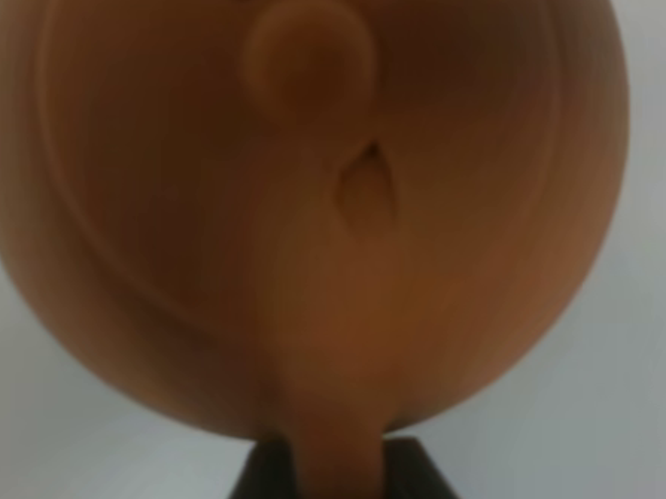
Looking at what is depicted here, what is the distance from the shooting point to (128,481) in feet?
0.967

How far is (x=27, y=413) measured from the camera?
0.257 metres

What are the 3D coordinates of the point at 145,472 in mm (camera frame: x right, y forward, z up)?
(-63, 300, -75)

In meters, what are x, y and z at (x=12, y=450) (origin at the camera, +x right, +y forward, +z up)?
(-0.093, 0.257, -0.058)

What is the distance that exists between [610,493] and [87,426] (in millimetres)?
182

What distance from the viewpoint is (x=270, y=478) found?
0.336ft

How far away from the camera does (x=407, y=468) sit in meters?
0.106

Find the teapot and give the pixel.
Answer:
[298, 164]

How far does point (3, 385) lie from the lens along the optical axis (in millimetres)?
248

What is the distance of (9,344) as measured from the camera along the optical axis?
24.6cm

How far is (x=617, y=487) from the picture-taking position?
1.054 ft

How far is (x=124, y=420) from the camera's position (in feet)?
0.935
